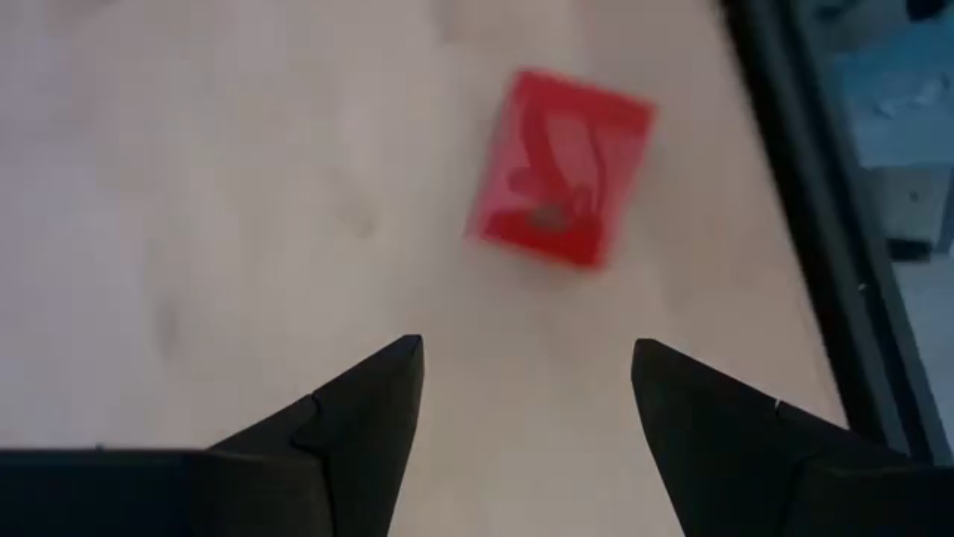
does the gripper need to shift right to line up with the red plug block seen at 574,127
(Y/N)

Y

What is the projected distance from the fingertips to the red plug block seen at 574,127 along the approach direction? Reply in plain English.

The red plug block seen at 574,127 lies ahead of the gripper tips, along the gripper axis, by 61 mm.

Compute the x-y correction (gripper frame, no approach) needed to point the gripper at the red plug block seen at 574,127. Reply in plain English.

The sideways and vertical offset from the gripper's axis to the red plug block seen at 574,127 is 19 mm to the right and 47 mm up.

